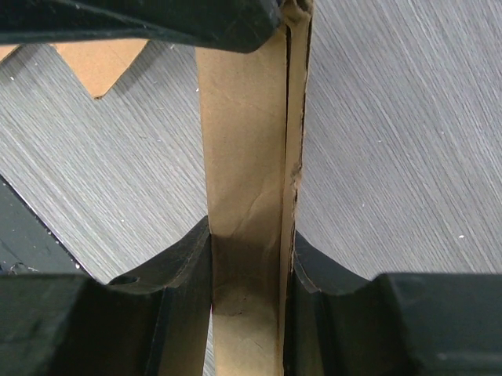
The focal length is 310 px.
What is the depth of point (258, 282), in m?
0.116
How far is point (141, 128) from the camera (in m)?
0.236
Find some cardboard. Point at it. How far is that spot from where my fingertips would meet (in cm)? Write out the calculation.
Where the fingertips would meet: at (246, 224), depth: about 14.9 cm
Cardboard: at (253, 92), depth: about 9.6 cm
Forward = object depth - fingertip depth = 9.6 - 14.9 = -5.3 cm
Right of the fingertips: about 0.3 cm
Down from the fingertips: about -4.8 cm
Distance = sqrt(forward^2 + right^2 + down^2) = sqrt((-5.3)^2 + 0.3^2 + (-4.8)^2) = 7.2 cm
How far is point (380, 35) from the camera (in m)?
0.218
